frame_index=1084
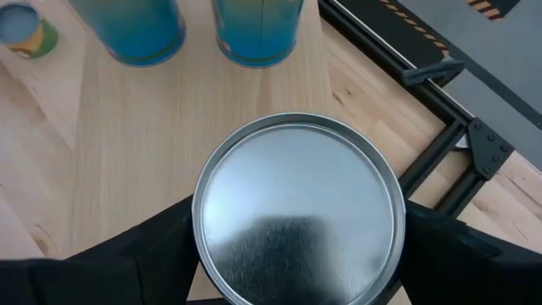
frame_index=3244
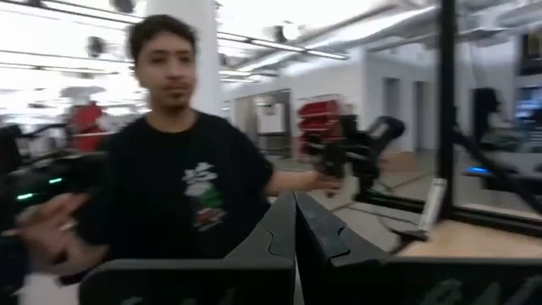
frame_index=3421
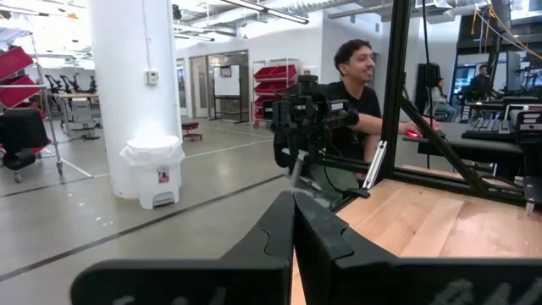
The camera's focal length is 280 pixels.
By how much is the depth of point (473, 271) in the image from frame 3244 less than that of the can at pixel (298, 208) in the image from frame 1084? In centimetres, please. 5.7 centimetres.
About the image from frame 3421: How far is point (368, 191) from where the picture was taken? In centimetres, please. 70.2 centimetres.
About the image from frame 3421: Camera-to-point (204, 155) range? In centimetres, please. 405.4 centimetres.
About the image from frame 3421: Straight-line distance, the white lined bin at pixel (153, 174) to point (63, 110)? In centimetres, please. 376.2 centimetres.
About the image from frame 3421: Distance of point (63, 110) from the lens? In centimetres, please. 491.4 centimetres.
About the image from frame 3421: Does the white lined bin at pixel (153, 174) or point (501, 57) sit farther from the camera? Point (501, 57).
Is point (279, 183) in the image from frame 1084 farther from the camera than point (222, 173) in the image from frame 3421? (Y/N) N.
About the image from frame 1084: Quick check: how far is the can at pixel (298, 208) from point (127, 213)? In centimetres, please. 14.6 centimetres.
